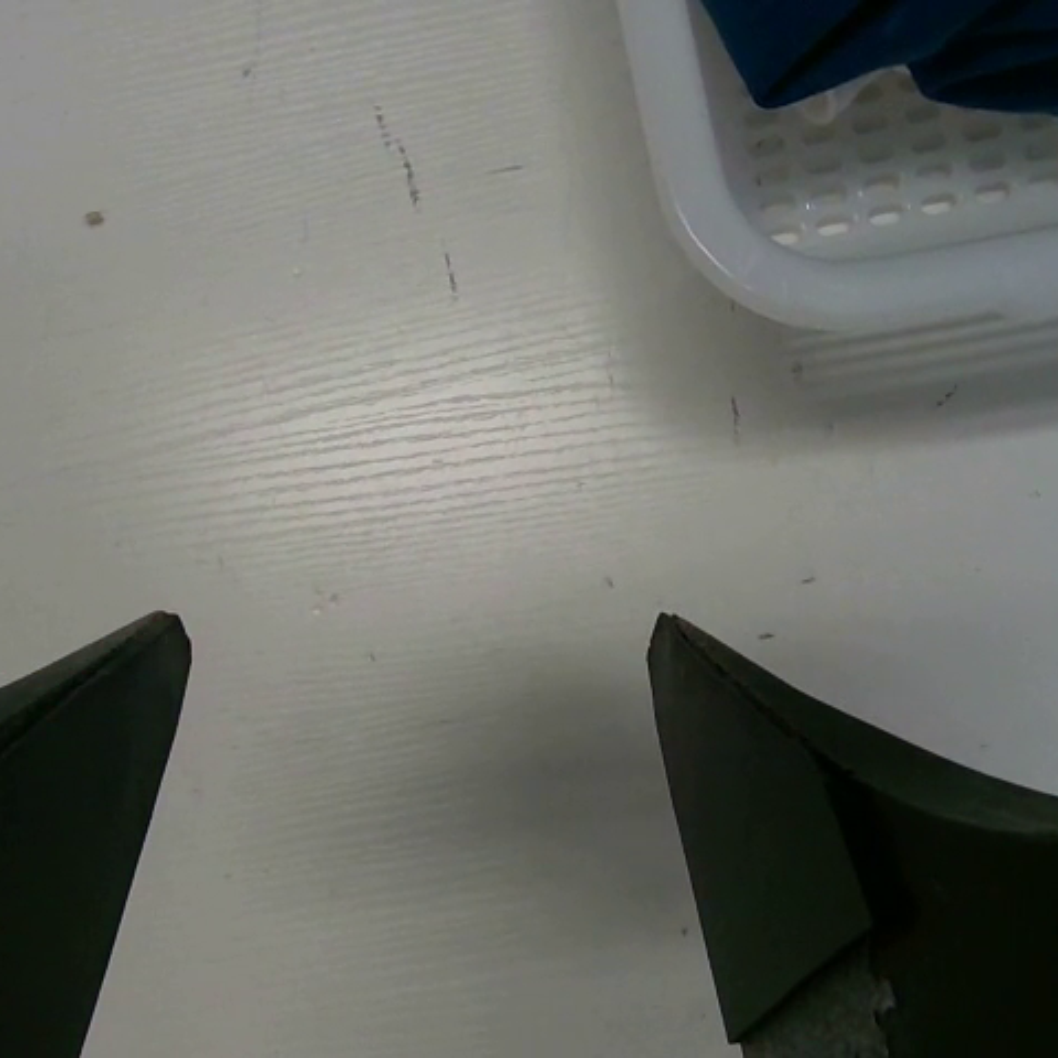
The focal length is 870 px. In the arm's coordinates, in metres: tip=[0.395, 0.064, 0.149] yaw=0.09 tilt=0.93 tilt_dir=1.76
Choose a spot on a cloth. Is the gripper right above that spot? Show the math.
Cloth: at (1032, 56)
Where the gripper would land: (486, 609)
Offset right in the picture ≈ 0.142 m
Offset up in the picture ≈ 0.142 m
Picture right, in the arm's axes = (cos(yaw), sin(yaw)) = (cos(0.09), sin(0.09)) = (0.996, 0.090)
Picture up, in the arm's axes = (-sin(yaw), cos(yaw)) = (-0.090, 0.996)
Move = offset right × picture right + offset up × picture up = 0.142 × (0.996, 0.090) + 0.142 × (-0.090, 0.996) = (0.129, 0.154) m
Target = tip + move = (0.395, 0.064) + (0.129, 0.154) = (0.524, 0.218) m
Distance to move = √(0.129² + 0.154²) = 0.201 m
Lined up (within 0.02 m)? 0.201 ≥ 0.02, so no
